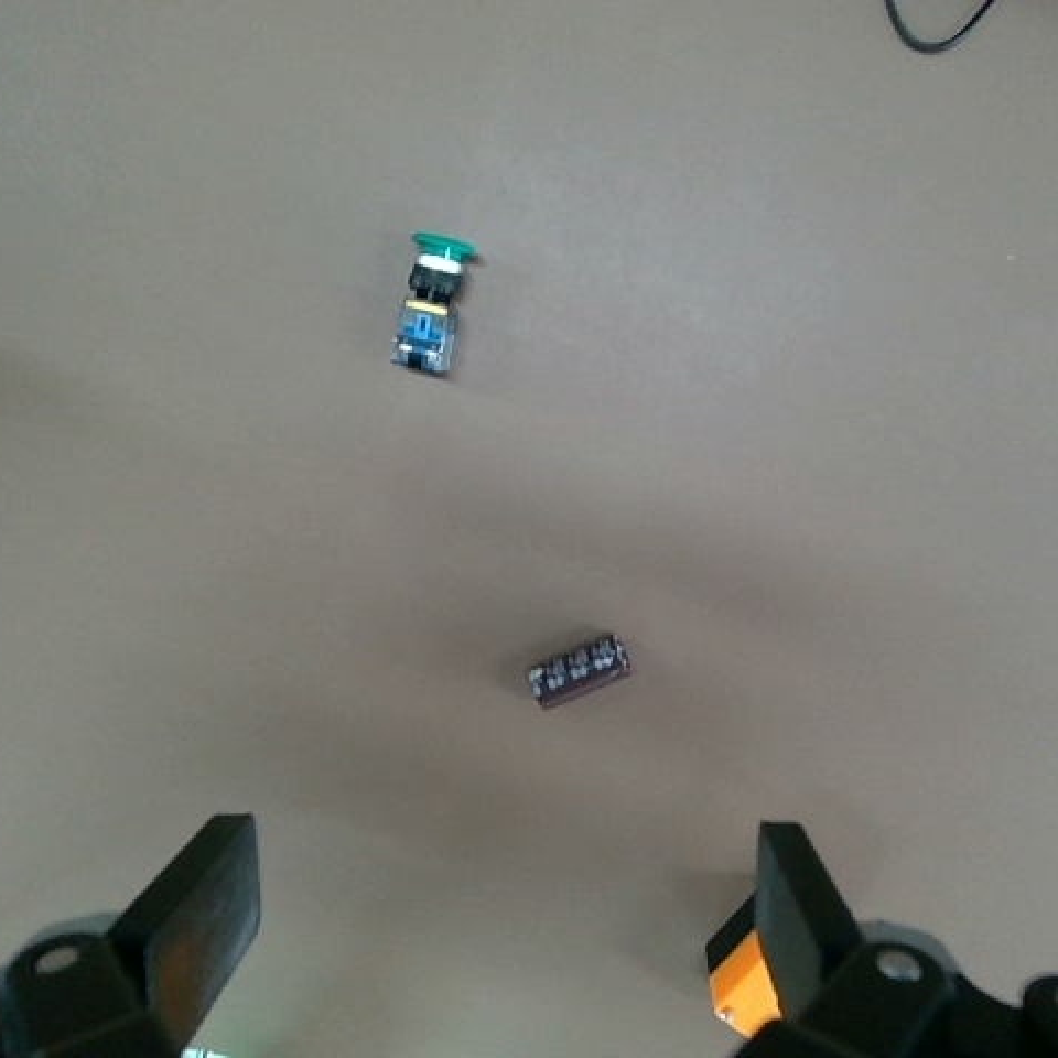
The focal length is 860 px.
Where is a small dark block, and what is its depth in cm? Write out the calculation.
Location: (598, 662)
Endpoints: (532, 690), (625, 651)
Span in the image = √((625 − 532)² + (690 − 651)²) = 101 px
Real span ≈ 6.5 cm
Depth = focal length × real span ÷ span in the image = 860 × 6.5 ÷ 101 = 55.3 cm
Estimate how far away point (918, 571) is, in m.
0.550
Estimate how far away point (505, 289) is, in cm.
52.8
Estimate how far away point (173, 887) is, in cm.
12.4
